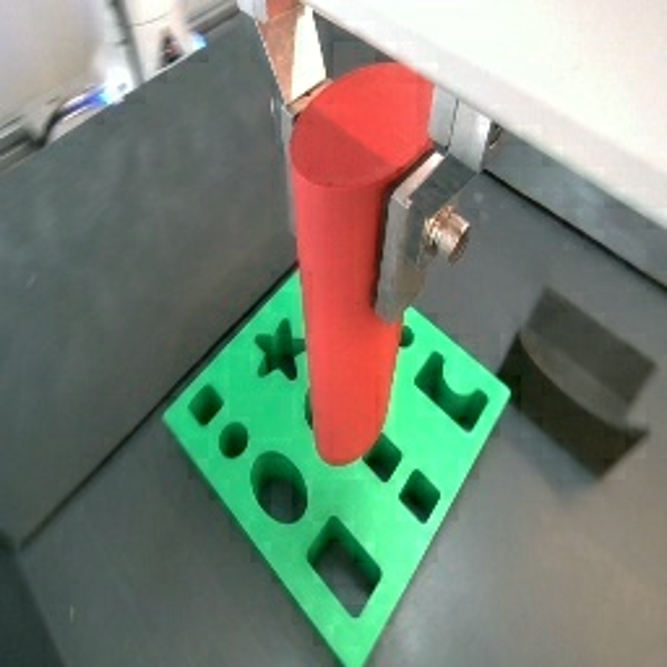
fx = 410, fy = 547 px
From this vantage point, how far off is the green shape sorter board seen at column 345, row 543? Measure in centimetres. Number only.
34.9
